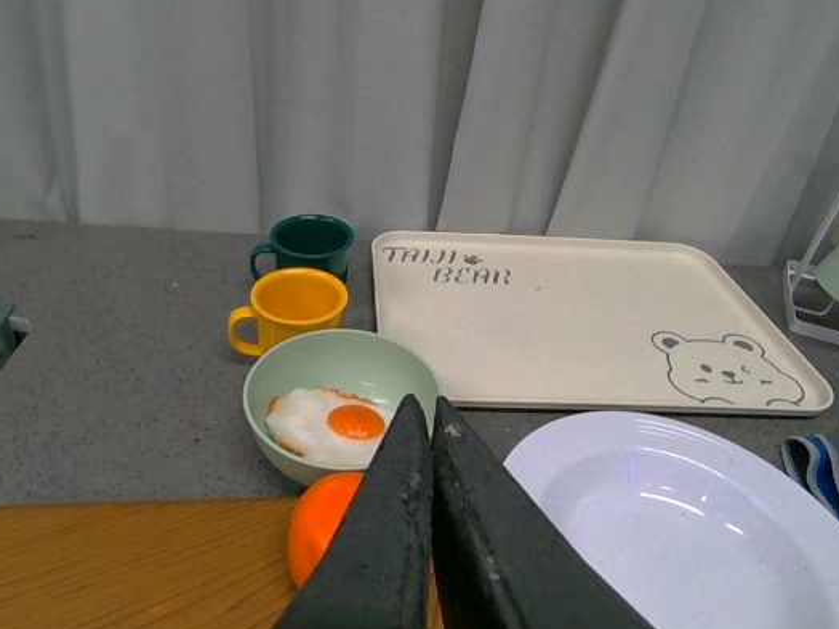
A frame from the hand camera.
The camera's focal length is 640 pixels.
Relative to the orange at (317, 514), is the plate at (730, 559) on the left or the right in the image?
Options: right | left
right

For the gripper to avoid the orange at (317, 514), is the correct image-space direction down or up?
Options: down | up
up

